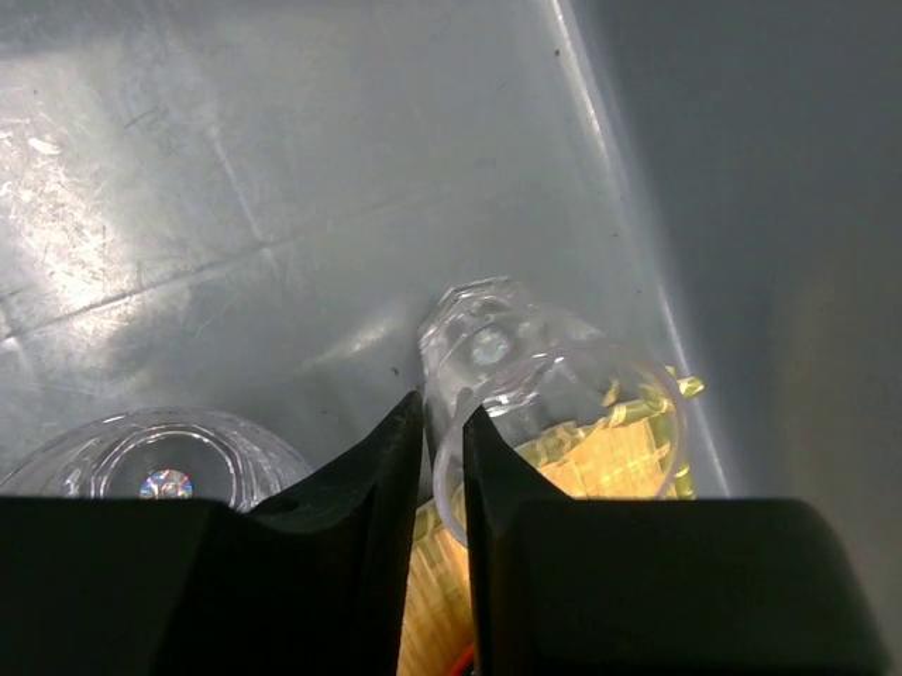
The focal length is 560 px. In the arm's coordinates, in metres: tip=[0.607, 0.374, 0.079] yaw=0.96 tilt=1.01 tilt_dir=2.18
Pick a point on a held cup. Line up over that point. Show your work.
Held cup: at (620, 466)
Spot straight below the gripper: (384, 395)
Offset right in the picture ≈ 0.095 m
Offset up in the picture ≈ -0.030 m
Picture right, in the arm's axes = (cos(yaw), sin(yaw)) = (cos(0.96), sin(0.96)) = (0.574, 0.819)
Picture up, in the arm's axes = (-sin(yaw), cos(yaw)) = (-0.819, 0.574)
Move = offset right × picture right + offset up × picture up = 0.095 × (0.574, 0.819) + (-0.030) × (-0.819, 0.574) = (0.079, 0.061) m
Target = tip + move = (0.607, 0.374) + (0.079, 0.061) = (0.686, 0.435) m
Length of the move = √(0.079² + 0.061²) = 0.100 m
Lined up before the move (within 0.02 m)? 0.100 ≥ 0.02, so no
